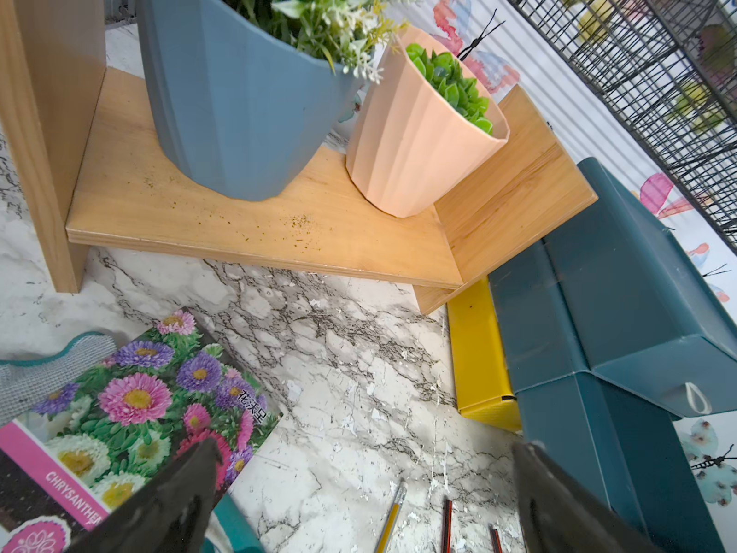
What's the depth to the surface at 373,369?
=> It's 0.324m away.
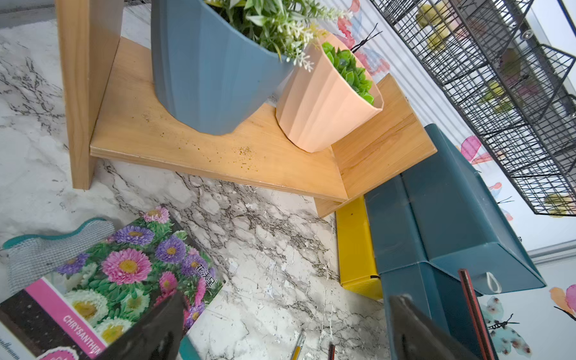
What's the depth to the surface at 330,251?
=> It's 0.395m away.
